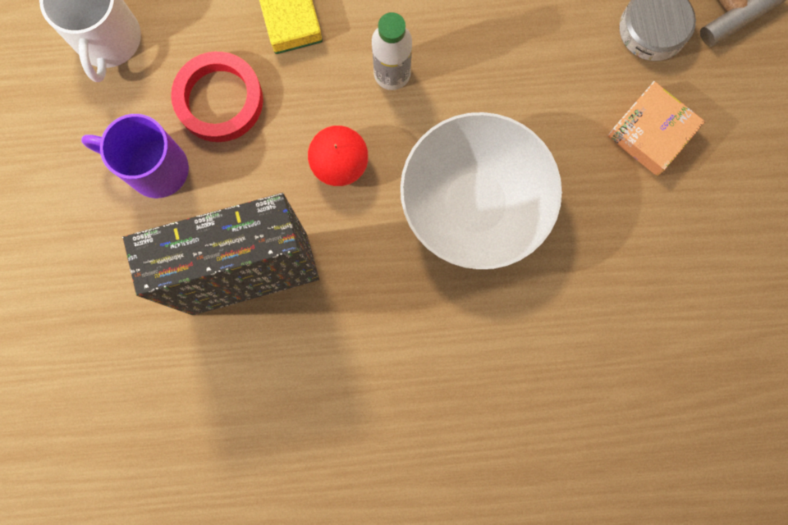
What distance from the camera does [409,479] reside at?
906 mm

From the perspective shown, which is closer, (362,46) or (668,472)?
(668,472)

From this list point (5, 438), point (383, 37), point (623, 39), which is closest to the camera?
point (383, 37)

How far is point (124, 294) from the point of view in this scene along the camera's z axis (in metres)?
0.94

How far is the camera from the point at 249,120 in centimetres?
94.8

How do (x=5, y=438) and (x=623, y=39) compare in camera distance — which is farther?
(x=623, y=39)

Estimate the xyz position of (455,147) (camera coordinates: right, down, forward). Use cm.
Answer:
(7.4, -13.7, 94.2)

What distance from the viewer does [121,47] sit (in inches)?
37.57

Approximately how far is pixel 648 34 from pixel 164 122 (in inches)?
23.48

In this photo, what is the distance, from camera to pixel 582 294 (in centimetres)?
93.9

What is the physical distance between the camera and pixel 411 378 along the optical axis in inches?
36.38

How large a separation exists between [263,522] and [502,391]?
0.31 metres

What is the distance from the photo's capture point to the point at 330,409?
0.92 m

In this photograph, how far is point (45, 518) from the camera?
90.0cm

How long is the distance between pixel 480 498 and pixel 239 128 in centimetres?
51.6

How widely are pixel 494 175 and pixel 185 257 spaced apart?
39.7 cm

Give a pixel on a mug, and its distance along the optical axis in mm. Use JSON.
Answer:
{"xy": [98, 39], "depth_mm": 913}

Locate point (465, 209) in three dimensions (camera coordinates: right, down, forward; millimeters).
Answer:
(86, -63, 951)
